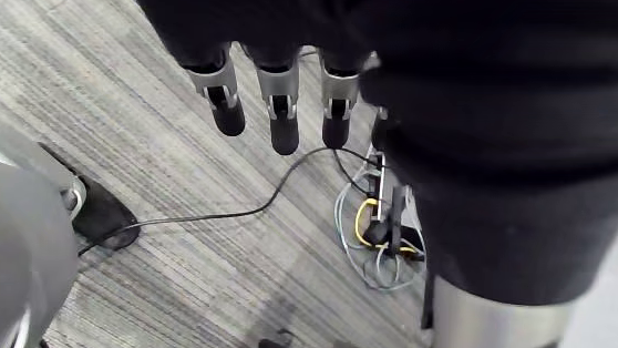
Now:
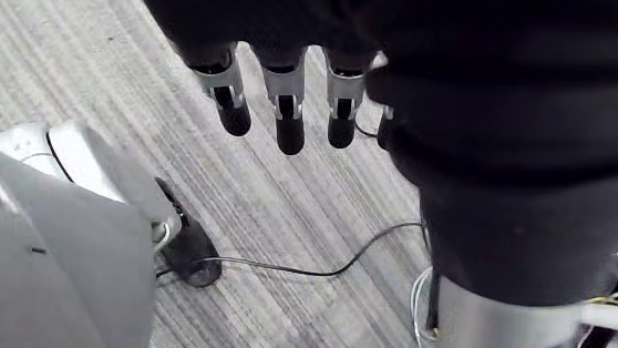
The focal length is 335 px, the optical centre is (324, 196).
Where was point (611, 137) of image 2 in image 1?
on the gripper
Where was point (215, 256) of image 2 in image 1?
[129, 214]
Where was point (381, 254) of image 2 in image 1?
[301, 182]
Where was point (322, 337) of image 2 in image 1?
[261, 268]
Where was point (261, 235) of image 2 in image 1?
[174, 185]
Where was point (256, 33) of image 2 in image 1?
on the gripper
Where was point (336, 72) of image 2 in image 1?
on the gripper
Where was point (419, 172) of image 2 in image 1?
on the gripper
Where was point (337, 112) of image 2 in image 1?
on the gripper
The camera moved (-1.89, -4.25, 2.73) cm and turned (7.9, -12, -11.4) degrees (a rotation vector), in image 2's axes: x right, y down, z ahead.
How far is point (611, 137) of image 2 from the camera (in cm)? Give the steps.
Match in image 1: it moves with the camera, so can't triangulate
Depth by eye ≈ 5.2 cm
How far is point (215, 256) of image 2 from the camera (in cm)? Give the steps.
Match in image 1: (129, 214)
Lens distortion: small
With the camera's turn undone = (129, 214) rotated by (-7.9, 12, 11.4) degrees = (208, 228)
Shift in y = 228 - 256 = -28 px
Pixels from centre = 228 - 196 = 32 px
Depth = (focal length · move down - pixels from centre · move ahead) / shift = (335 · (-4.25) - 32 · 2.73) / (-28) = (-1423.75 - 87.36) / (-28) = -1511.11 / (-28) = 54.0 cm
